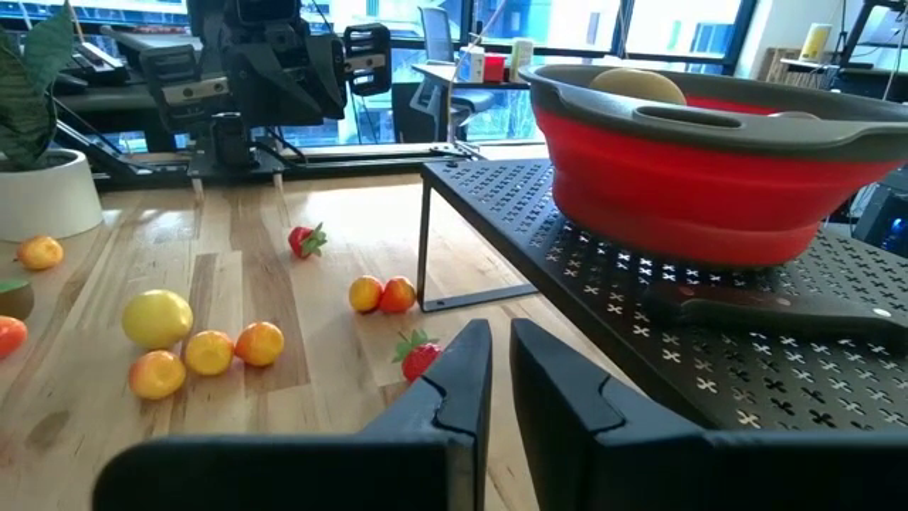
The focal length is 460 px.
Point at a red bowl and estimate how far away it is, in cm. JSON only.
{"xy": [707, 182], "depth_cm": 18.2}
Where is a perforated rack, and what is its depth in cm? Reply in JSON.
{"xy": [768, 381], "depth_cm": 15.6}
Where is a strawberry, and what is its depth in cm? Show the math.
Location: (307, 239)
Edge pixels: (290, 245), (325, 238)
Size in the image = √((325 − 290)² + (245 − 238)²) = 36 px
True size ≈ 3.9 cm
Depth = focal length × true size ÷ size in the image = 460 × 3.9 ÷ 36 = 49.8 cm
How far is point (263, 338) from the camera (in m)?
0.332
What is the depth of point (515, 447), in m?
0.288
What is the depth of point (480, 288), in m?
0.458
